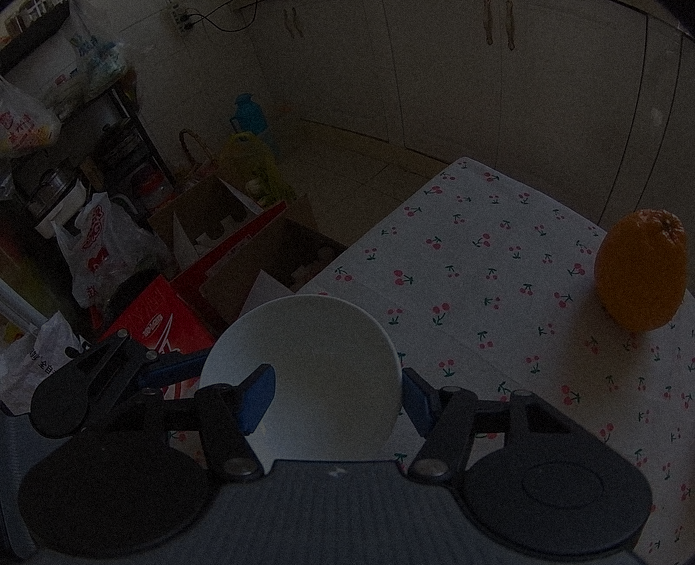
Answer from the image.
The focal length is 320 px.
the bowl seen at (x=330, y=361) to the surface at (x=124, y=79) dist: 46 inches
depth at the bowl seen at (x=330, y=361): 7 inches
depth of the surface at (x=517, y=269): 9 inches
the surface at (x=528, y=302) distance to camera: 8 inches
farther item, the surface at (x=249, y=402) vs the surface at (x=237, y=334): the surface at (x=237, y=334)
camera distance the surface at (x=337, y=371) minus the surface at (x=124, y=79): -22 inches
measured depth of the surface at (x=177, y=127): 49 inches
